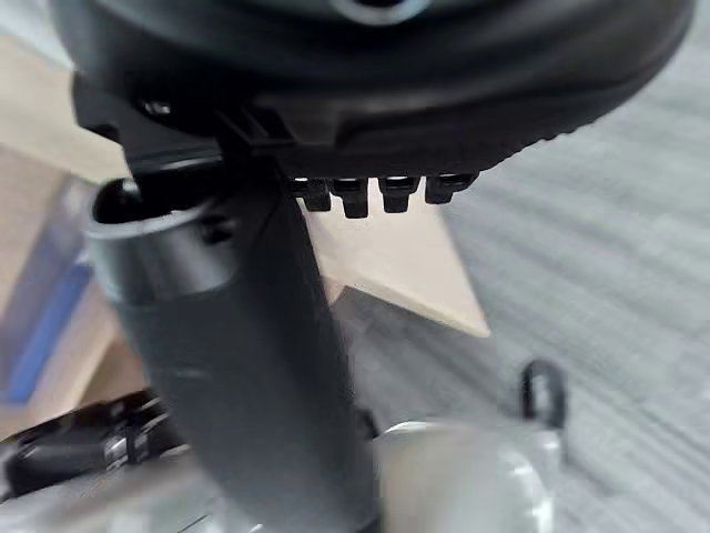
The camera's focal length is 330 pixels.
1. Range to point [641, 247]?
Roughly 56.4 cm
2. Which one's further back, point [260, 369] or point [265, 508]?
Point [265, 508]
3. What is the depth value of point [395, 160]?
Roughly 6.3 cm
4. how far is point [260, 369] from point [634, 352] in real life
Roughly 65.6 cm
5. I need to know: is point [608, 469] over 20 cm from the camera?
Yes
